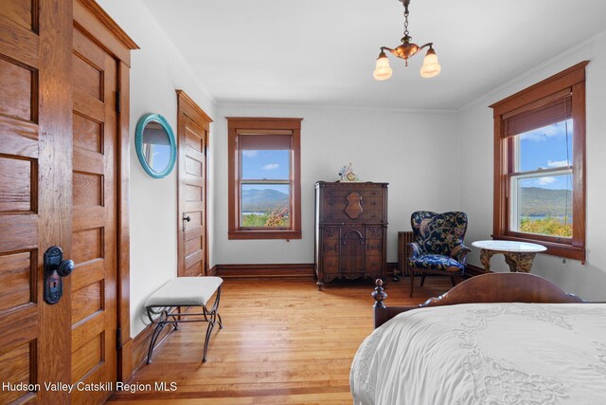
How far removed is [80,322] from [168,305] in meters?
0.59

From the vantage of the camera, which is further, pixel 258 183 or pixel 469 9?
pixel 258 183

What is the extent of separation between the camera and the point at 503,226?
358 centimetres

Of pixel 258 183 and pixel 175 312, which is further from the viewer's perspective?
pixel 258 183

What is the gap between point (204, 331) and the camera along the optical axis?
99.2 inches

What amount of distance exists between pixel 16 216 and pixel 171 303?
4.31 feet

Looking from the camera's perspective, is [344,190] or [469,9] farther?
[344,190]

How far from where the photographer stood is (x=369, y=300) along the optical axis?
330cm

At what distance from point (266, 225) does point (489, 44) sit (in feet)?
11.3

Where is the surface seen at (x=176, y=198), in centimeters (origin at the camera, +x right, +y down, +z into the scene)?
(-122, -4, 265)

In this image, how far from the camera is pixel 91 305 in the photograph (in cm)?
154

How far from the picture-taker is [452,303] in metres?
1.34

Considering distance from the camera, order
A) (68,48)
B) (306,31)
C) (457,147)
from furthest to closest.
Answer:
(457,147) → (306,31) → (68,48)

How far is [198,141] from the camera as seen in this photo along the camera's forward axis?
132 inches

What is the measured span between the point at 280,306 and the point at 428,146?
336 centimetres

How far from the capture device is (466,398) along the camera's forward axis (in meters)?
0.73

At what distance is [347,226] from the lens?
12.2 ft

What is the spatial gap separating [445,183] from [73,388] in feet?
15.8

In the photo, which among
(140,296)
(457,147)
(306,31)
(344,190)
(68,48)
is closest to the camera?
(68,48)

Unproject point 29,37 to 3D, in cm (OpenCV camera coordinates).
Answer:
(-90, -54, 91)

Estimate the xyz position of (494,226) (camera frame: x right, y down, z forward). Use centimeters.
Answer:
(255, 32, 367)

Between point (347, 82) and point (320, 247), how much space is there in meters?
2.14

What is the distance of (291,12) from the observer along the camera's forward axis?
214 cm
